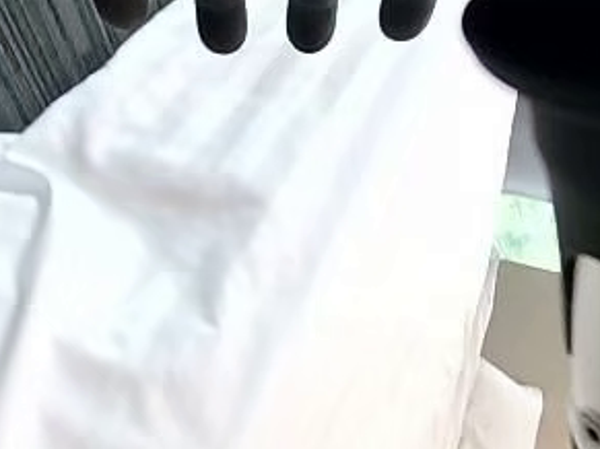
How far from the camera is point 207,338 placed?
12.92 inches

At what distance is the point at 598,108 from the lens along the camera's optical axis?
69mm

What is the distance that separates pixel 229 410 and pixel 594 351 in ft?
0.73

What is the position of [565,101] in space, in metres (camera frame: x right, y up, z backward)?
(0.030, 0.014, -0.071)

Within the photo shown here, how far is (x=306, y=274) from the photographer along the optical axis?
372 millimetres

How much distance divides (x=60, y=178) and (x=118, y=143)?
45 mm

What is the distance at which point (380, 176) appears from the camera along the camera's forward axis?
0.44 m

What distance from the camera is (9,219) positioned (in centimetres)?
35.7

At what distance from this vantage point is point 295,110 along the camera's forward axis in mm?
456

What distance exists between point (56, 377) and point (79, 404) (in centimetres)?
1.7

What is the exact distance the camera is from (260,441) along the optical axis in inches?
12.26

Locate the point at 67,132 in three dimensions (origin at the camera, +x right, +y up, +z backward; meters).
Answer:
(-0.149, 0.059, -0.414)

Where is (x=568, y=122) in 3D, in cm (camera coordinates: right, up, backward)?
(3.2, 1.2, -7.5)

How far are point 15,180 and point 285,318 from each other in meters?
0.18

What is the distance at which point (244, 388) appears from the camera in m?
0.32

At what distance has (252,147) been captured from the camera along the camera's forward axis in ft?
1.40

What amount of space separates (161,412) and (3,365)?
2.91 inches
